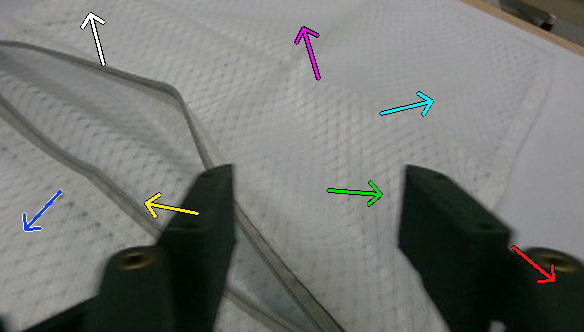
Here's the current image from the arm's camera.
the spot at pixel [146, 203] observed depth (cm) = 15.3
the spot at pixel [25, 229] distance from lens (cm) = 13.9
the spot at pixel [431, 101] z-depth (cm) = 23.7
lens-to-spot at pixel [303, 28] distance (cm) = 26.7
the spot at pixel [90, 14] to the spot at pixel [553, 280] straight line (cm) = 27.2
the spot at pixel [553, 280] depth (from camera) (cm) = 6.2
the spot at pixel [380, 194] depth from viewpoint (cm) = 17.9
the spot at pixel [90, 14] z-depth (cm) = 23.8
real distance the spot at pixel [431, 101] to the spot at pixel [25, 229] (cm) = 22.1
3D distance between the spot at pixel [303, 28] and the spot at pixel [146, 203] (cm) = 17.4
